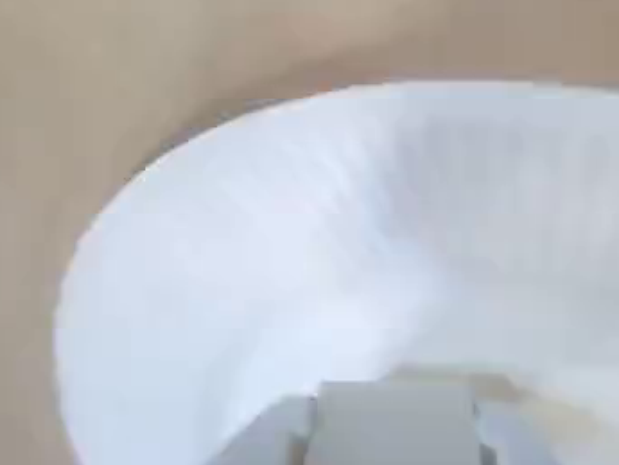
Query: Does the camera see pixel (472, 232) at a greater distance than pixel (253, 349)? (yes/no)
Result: no
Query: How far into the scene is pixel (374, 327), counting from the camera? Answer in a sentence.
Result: I'd estimate 5.8 inches.
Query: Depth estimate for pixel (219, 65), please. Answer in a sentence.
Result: That's 5.5 inches.
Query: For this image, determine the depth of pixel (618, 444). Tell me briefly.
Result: Roughly 5.5 inches.
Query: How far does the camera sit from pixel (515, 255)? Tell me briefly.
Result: Looks like 5.1 inches.
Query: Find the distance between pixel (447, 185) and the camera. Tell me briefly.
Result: Around 5.0 inches.
